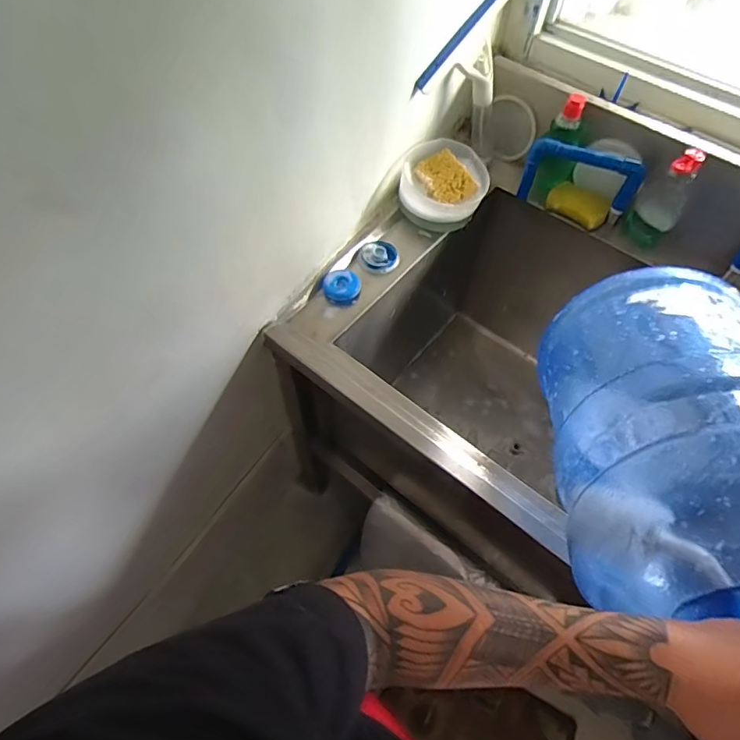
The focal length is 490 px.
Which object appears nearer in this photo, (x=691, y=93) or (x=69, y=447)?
(x=69, y=447)

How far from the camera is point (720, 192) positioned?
0.72 metres

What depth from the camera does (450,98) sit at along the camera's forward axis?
0.81m

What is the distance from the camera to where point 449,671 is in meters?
0.33

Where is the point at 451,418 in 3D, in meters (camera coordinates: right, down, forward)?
(0.175, 0.103, 1.041)

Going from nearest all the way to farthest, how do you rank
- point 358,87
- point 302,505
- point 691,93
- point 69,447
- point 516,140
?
point 69,447 → point 358,87 → point 691,93 → point 516,140 → point 302,505

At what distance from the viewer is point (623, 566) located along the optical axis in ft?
1.43

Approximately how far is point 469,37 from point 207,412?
677mm

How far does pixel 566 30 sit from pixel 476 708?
139.9 centimetres

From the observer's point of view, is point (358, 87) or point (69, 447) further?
point (358, 87)

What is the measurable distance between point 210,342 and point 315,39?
0.34 metres

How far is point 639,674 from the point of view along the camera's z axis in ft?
1.06

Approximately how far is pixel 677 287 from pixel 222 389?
582 mm

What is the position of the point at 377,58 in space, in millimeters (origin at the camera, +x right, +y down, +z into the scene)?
(9, -373, 578)

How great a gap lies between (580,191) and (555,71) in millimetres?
219

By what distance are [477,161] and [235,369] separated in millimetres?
512

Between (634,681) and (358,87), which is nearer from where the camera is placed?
(634,681)

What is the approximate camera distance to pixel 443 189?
0.78 meters

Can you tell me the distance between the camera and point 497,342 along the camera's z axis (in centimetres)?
108.9

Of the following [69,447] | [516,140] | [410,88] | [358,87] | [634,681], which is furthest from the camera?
[516,140]

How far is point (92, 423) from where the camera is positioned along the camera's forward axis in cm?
47.3

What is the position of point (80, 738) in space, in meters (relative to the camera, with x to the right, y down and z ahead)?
(-0.105, 0.134, 0.177)

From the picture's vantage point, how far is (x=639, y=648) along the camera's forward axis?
1.081 ft
